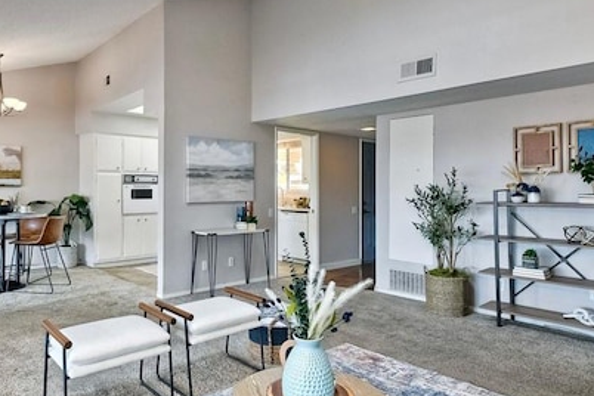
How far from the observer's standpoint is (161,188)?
16.5 ft

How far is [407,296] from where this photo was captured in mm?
5555

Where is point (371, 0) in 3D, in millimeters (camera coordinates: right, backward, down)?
(750, -4771, -2062)

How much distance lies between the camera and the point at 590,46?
3576 millimetres

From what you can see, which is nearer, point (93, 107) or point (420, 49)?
point (420, 49)

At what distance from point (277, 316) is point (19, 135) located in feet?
20.9

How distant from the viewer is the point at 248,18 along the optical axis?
5.94m

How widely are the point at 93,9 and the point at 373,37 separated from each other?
9.89 feet

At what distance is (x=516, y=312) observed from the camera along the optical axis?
4497 mm

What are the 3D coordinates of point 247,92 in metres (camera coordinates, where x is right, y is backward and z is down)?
(-0.68, -5.92, -1.42)

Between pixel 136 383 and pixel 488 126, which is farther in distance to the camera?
pixel 488 126

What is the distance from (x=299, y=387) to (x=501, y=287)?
3.82 meters

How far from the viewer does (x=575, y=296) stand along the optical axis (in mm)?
4546

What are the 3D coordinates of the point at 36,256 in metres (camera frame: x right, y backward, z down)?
(-4.16, -6.61, 0.94)

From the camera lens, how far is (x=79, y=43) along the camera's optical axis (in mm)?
5840

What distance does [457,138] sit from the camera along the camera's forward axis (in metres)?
5.14

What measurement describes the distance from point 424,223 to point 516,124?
1.35 m

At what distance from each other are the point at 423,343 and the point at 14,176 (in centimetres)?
613

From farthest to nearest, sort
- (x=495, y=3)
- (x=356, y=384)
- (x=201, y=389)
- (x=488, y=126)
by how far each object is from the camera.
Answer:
(x=488, y=126), (x=495, y=3), (x=201, y=389), (x=356, y=384)

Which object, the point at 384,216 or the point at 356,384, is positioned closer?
the point at 356,384

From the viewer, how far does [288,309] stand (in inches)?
71.6

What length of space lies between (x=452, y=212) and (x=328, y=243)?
2.69 meters

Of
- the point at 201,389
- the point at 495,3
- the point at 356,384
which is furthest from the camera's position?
the point at 495,3
